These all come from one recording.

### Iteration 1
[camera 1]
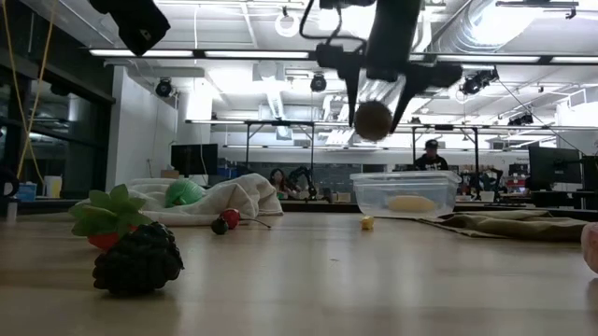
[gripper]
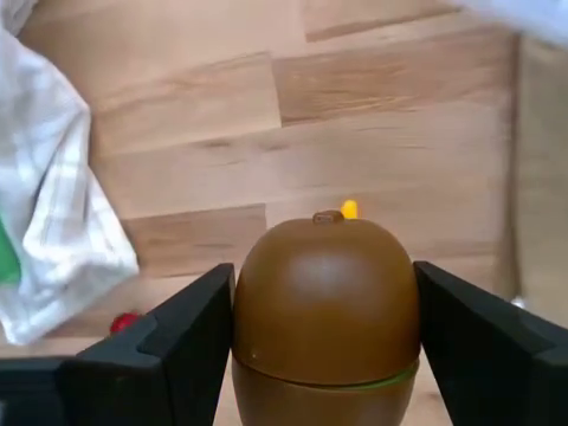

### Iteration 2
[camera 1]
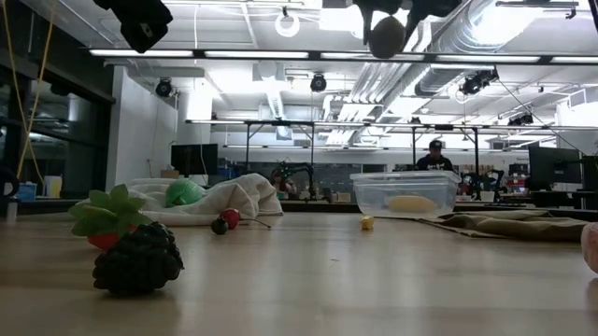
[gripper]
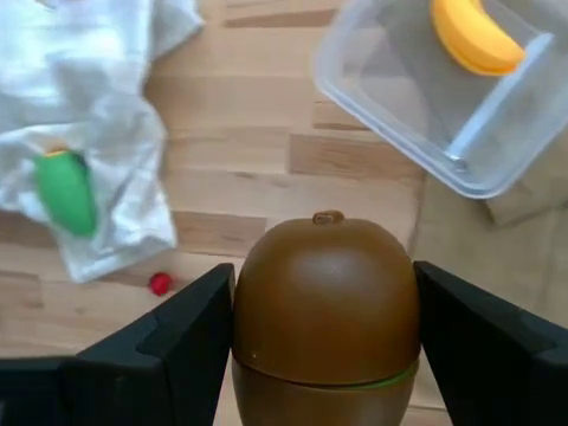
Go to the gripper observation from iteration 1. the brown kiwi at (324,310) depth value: 82 millimeters.
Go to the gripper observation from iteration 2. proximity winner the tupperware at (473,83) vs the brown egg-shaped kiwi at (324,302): The brown egg-shaped kiwi.
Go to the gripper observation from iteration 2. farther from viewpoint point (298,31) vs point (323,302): Point (298,31).
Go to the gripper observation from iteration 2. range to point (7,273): 460 millimeters.
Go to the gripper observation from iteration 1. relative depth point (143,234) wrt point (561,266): 67 millimeters.
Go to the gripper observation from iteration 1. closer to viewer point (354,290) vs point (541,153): Point (354,290).
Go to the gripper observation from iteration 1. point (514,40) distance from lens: 194 millimeters.
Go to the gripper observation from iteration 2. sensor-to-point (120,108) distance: 329 millimeters.
